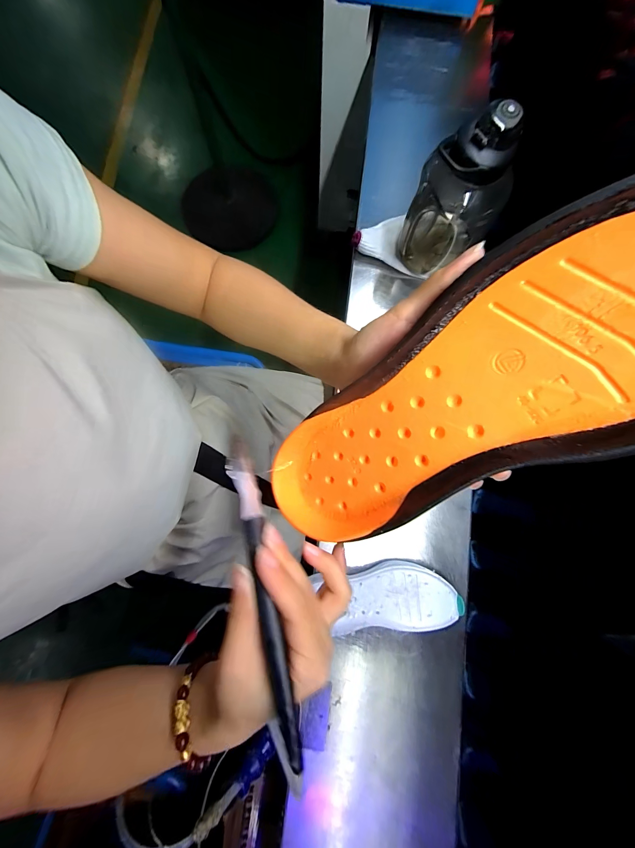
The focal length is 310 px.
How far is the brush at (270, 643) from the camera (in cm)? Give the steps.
Edge pixels: (239, 448), (296, 795)
True size across the view ≈ 20.8 cm
Size in pixels = √((296 − 239)² + (795 − 448)²) = 352 px
Distance from the camera = focal length × true size ÷ size in pixels = 310 × 20.8 ÷ 352 = 18.3 cm
